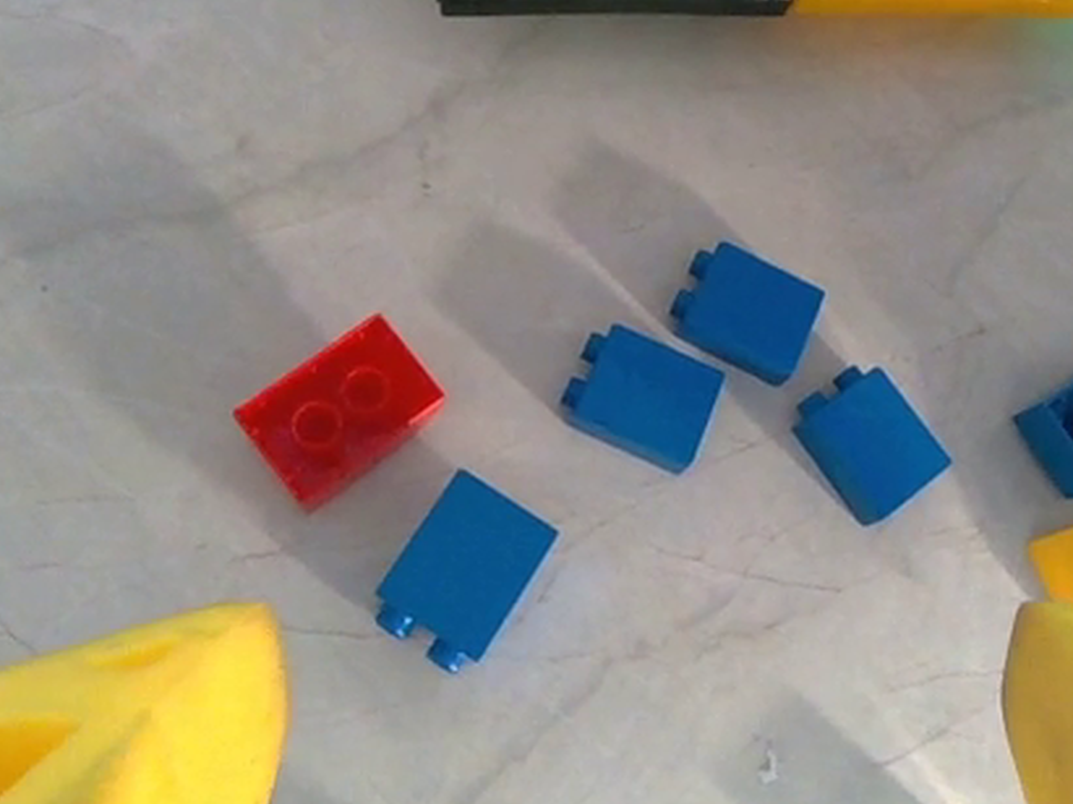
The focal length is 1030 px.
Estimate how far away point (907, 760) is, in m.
0.30
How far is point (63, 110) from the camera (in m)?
0.32
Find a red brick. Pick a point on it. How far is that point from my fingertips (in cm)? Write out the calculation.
Where the fingertips would meet: at (646, 660), depth ≈ 9.3 cm
Red brick: at (340, 408), depth ≈ 28.0 cm
Ahead = object depth - fingertip depth = 28.0 - 9.3 = 18.7 cm
Right of the fingertips ≈ -8.2 cm
Down from the fingertips ≈ 0.2 cm
Distance = √(ahead² + right² + down²) = √(18.7² + (-8.2)² + 0.2²) = 20.4 cm
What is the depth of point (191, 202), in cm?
31.5
